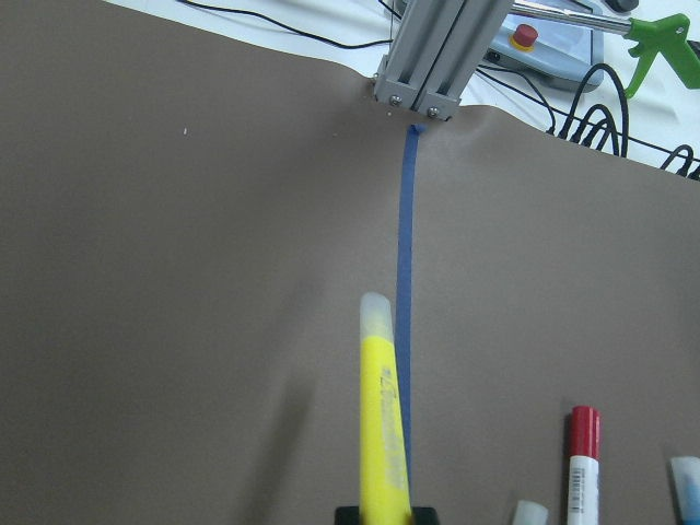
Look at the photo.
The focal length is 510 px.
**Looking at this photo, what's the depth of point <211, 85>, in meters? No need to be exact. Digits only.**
0.37

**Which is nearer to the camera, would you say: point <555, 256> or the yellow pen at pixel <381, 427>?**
yellow pen at pixel <381, 427>

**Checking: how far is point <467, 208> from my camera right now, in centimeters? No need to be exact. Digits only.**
37

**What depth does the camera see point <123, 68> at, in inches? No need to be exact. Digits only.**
14

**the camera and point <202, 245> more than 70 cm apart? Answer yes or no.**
No.

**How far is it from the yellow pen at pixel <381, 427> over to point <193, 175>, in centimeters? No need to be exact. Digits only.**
22

